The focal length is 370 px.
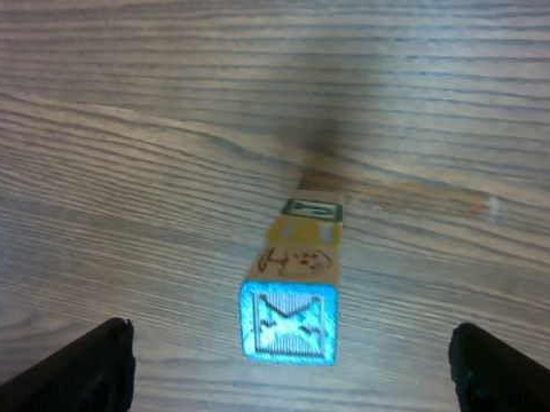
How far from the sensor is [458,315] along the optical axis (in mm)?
233

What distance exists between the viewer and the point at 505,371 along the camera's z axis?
0.237 ft

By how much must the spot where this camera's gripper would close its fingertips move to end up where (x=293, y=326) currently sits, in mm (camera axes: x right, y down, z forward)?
(-1, 3, 20)

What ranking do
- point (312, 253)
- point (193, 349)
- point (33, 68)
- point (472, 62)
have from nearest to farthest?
1. point (312, 253)
2. point (472, 62)
3. point (33, 68)
4. point (193, 349)

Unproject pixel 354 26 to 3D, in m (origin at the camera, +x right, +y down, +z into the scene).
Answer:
(0.044, -0.098, 0.199)

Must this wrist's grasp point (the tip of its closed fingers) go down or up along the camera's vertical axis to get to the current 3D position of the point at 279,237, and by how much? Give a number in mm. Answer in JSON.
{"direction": "up", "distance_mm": 22}

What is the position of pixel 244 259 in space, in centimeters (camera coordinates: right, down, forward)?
(-2.0, 3.5, 25.1)

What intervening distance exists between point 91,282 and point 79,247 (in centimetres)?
2.7

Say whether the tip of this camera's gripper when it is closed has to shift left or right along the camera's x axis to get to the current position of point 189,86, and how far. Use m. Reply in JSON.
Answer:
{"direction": "left", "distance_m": 0.057}

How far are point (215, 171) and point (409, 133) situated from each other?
0.392 ft

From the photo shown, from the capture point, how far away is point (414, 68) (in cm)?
19.9

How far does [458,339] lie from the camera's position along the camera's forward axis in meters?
0.092

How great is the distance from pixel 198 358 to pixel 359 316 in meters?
0.125

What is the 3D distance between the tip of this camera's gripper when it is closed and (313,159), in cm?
14.4

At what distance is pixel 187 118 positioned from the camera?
231 mm

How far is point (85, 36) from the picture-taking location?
0.229 m

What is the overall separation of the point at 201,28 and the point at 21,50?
0.117 metres

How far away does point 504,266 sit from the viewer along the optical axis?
0.716ft

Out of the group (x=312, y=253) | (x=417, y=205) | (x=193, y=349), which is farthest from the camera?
(x=193, y=349)

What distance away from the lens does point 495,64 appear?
0.624 feet

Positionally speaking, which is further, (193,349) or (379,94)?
(193,349)

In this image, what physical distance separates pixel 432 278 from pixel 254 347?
15.3cm

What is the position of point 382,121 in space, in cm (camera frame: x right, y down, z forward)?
(6.2, -4.9, 21.0)

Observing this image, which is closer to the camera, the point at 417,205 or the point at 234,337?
the point at 417,205

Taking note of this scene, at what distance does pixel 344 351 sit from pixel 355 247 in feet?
0.258

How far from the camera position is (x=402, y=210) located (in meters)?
0.221

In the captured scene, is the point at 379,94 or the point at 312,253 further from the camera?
the point at 379,94
